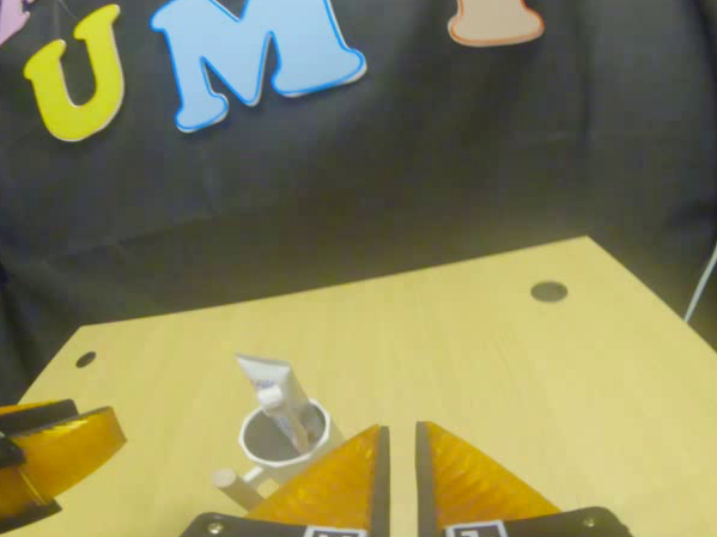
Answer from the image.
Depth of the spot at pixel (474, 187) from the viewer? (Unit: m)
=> Approx. 0.590 meters.
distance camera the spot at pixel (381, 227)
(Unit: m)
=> Approx. 0.642 meters.
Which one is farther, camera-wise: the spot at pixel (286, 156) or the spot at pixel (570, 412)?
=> The spot at pixel (286, 156).
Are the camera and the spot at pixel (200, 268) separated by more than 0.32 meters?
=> Yes.
